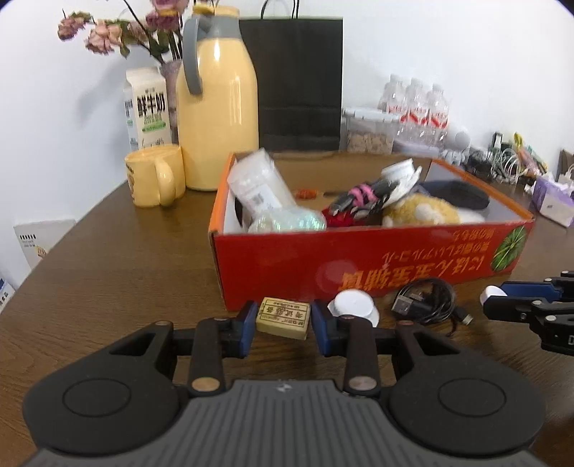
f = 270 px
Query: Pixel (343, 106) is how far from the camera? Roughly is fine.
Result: Pixel (343, 106) appears at a camera distance of 60 cm.
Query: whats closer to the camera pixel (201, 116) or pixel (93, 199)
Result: Between pixel (201, 116) and pixel (93, 199), the lens is nearest to pixel (201, 116).
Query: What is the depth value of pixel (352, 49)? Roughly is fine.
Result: Pixel (352, 49) lies at roughly 52 cm from the camera.
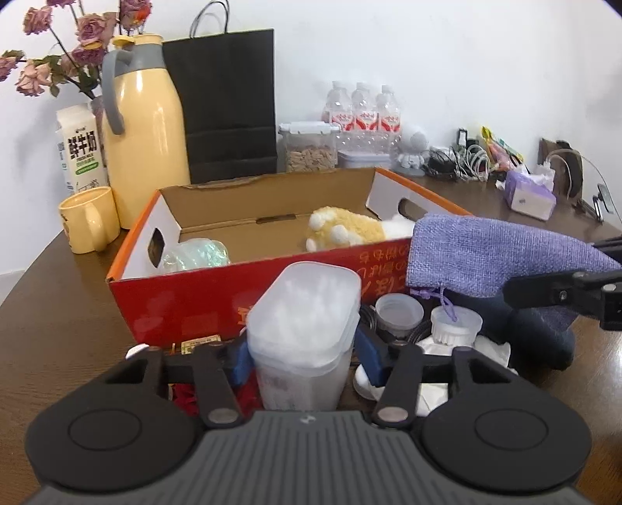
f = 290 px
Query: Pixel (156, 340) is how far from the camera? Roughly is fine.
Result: Pixel (156, 340) appears at a camera distance of 20 cm.
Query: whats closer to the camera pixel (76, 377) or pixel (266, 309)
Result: Between pixel (76, 377) and pixel (266, 309), the lens is nearest to pixel (266, 309).
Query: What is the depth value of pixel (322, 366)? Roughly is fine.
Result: Pixel (322, 366) lies at roughly 11 cm from the camera.
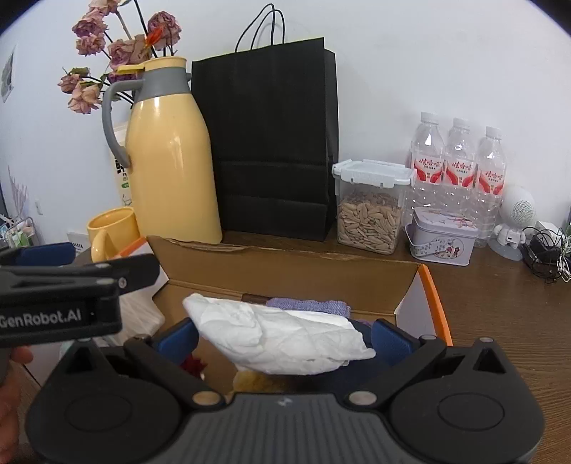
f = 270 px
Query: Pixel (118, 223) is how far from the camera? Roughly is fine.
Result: Pixel (118, 223) appears at a camera distance of 36 cm.
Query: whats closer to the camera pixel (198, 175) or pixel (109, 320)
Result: Between pixel (198, 175) and pixel (109, 320), the lens is nearest to pixel (109, 320).
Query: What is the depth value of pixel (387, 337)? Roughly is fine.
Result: Pixel (387, 337) lies at roughly 11 cm from the camera.
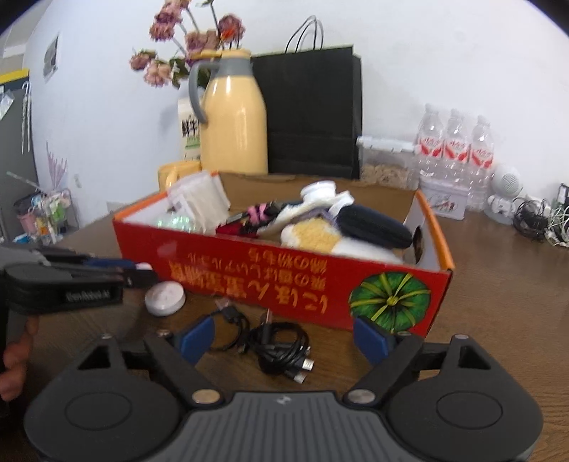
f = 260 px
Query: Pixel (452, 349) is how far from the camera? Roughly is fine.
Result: Pixel (452, 349) appears at a camera distance of 7 cm.
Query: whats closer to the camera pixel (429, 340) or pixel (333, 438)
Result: Between pixel (429, 340) and pixel (333, 438), the lens is nearest to pixel (333, 438).
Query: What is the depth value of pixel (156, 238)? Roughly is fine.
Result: Pixel (156, 238) lies at roughly 23 cm from the camera.
